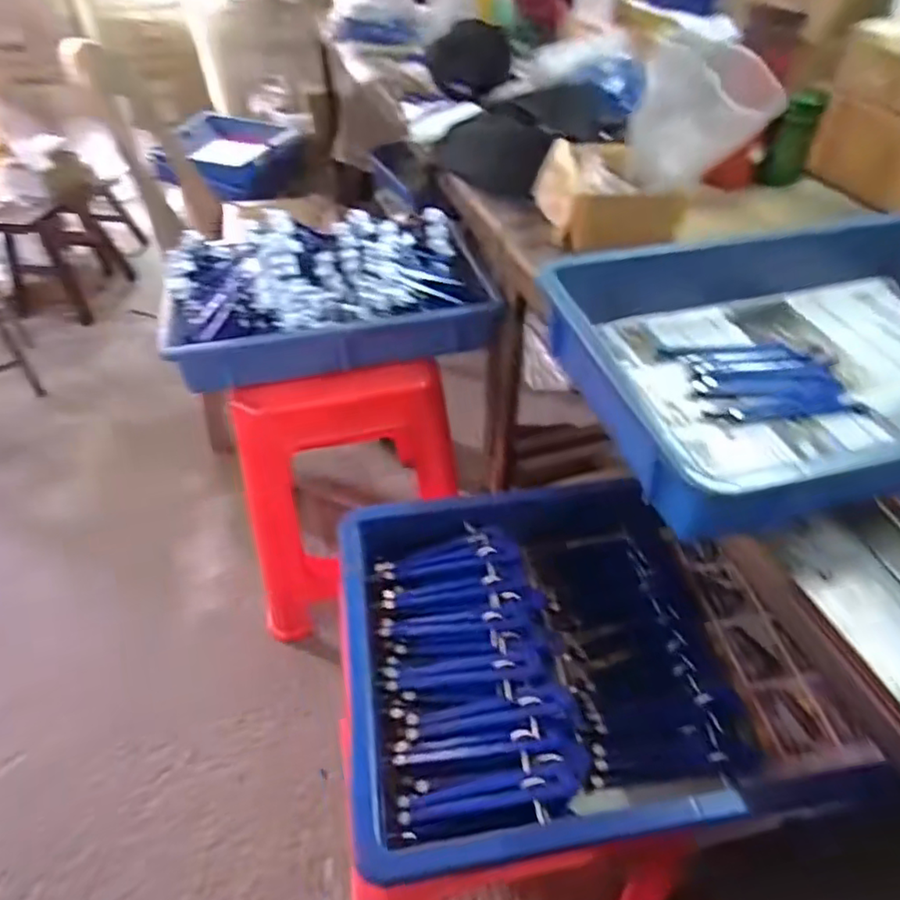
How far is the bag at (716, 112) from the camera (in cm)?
63.9
